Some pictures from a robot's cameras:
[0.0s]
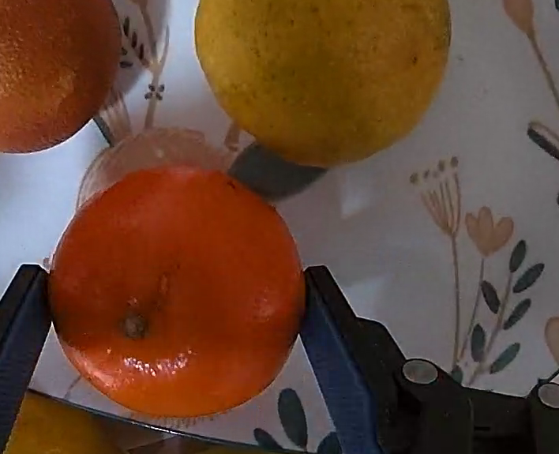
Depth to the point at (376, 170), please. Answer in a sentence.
Measured from the camera, the point at (376, 170) is 13.6 cm away.
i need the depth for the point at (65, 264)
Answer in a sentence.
The distance between the lens and the point at (65, 264) is 10.0 cm.
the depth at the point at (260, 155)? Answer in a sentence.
The range from the camera to the point at (260, 155) is 13.6 cm.
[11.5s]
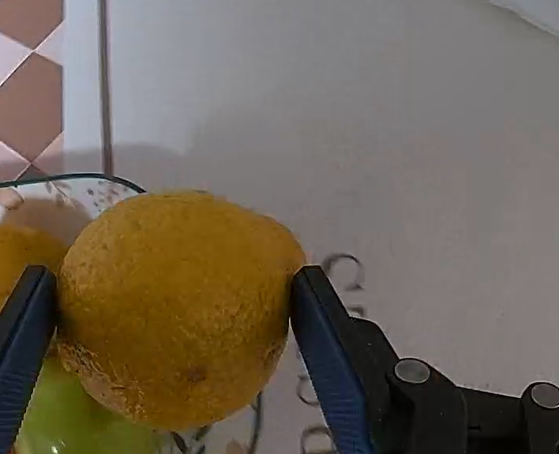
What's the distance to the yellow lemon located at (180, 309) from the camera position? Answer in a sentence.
Relative to the camera, the yellow lemon located at (180, 309) sits at a depth of 9.7 cm.
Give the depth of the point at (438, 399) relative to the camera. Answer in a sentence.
The z-distance from the camera to the point at (438, 399) is 7.3 cm.
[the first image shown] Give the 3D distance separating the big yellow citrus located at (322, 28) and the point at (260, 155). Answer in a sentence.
The segment joining the big yellow citrus located at (322, 28) and the point at (260, 155) has a length of 5.8 cm.
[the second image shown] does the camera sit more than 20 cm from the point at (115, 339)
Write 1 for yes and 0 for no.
0
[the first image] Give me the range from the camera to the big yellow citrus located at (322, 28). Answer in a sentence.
In camera coordinates, the big yellow citrus located at (322, 28) has a depth of 8.1 cm.
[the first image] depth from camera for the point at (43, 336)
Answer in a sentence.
The z-distance from the camera to the point at (43, 336) is 10.2 cm.
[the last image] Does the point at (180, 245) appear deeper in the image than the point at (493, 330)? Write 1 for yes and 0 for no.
0
